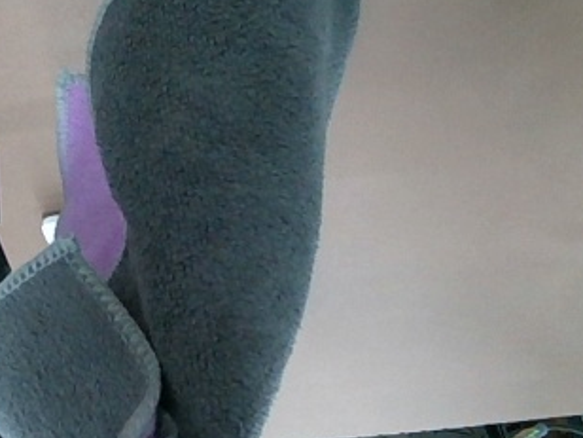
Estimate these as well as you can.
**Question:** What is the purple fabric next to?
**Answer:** The purple fabric is next to a large piece of dark grey fabric.

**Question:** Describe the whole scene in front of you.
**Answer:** Dark grey, fuzzy fabric with stitched edges hangs or lies across the left and middle of the view, with a patch of purple fabric beside it. Behind it is a plain, pale pinkish-beige surface, and a dark, cluttered strip shows along the bottom right edge.

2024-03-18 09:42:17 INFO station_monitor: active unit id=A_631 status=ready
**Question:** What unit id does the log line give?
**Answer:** A_631

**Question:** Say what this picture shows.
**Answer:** It shows a close view of dark grey and purple fabric in front of a plain beige surface.

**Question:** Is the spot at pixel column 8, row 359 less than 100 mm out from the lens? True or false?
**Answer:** False.

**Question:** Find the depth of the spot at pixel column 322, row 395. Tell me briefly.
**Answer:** 1186 mm or so.

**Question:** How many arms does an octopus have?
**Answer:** An octopus has eight arms.

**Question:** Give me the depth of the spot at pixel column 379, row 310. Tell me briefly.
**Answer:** I'd say 974 mm.

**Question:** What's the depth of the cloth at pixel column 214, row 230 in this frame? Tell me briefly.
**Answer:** 172 mm from the camera.

